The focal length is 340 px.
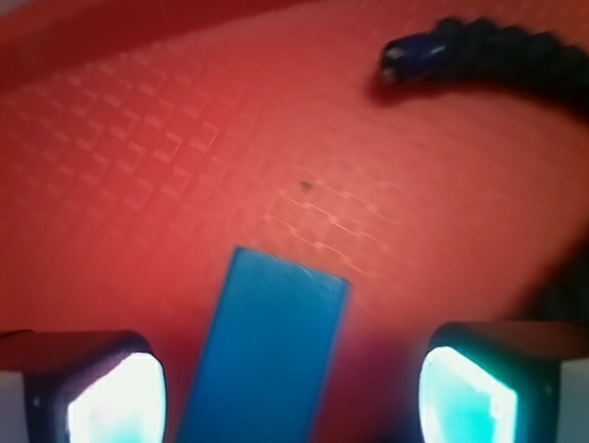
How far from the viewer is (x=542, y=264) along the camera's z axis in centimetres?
9.5

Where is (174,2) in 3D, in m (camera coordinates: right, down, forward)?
(-0.037, -0.068, 0.101)

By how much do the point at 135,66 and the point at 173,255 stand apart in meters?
0.061

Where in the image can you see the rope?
(520, 58)

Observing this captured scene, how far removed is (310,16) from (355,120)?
37mm

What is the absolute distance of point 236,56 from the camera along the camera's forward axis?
0.103 meters

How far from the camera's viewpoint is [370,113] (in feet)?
0.330

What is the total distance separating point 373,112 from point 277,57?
3.3 centimetres

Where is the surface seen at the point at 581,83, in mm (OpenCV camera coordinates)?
(85, -41, 95)

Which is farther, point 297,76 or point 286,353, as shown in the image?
point 297,76

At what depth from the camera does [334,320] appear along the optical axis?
0.081m

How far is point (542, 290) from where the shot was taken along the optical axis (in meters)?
0.090

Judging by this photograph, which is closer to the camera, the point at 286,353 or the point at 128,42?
the point at 286,353

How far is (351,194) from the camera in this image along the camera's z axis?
0.097 meters

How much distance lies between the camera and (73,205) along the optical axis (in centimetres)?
9.5

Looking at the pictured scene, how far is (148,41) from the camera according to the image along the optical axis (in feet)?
0.337

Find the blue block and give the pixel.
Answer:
[262,366]
